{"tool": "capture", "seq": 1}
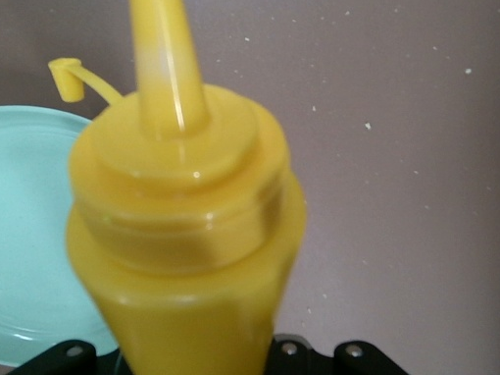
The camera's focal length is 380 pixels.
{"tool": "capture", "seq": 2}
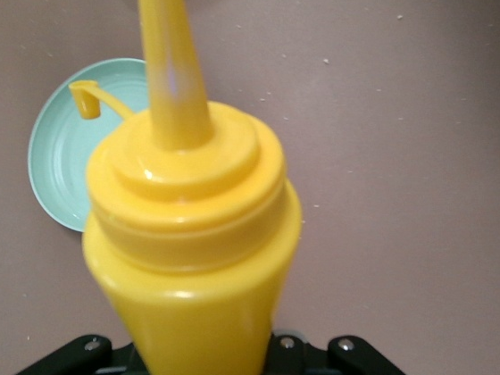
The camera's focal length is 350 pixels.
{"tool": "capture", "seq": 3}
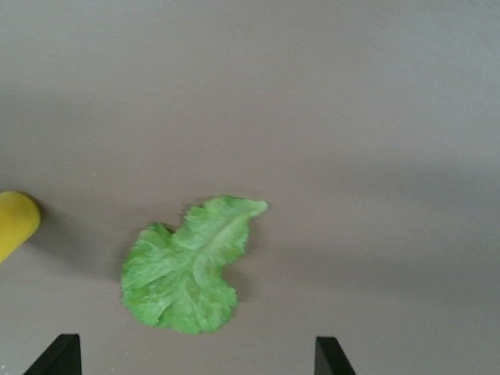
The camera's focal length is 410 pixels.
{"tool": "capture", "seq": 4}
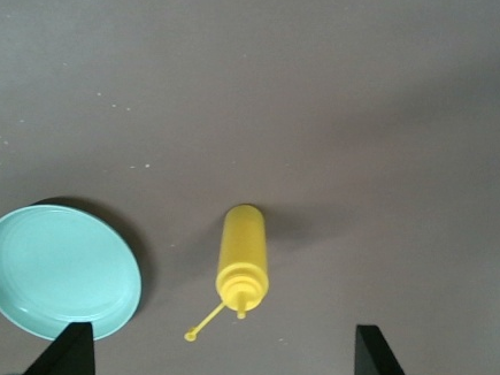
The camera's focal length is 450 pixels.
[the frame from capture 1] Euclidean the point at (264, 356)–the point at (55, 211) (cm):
21.7
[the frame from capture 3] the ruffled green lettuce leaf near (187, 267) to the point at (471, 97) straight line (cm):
28.7
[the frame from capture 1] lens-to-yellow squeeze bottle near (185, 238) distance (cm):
7.4
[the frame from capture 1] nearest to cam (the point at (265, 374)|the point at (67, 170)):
point at (265, 374)
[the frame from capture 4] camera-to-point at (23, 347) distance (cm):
63.4
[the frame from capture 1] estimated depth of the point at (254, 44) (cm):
25.7
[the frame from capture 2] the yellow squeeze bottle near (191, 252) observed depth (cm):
6.8
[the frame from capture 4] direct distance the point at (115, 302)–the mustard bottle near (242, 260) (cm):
25.3
